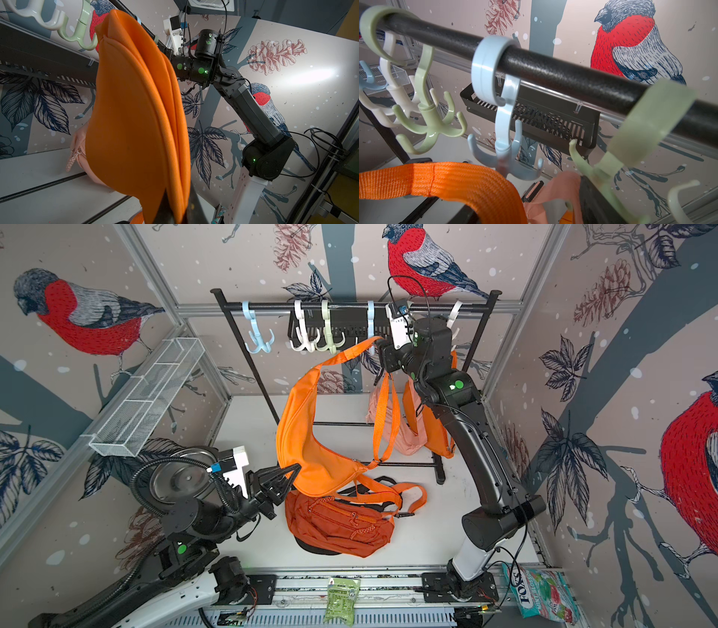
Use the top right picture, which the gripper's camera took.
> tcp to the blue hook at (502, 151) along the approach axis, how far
It's 25mm.
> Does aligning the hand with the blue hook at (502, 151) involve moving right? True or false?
false
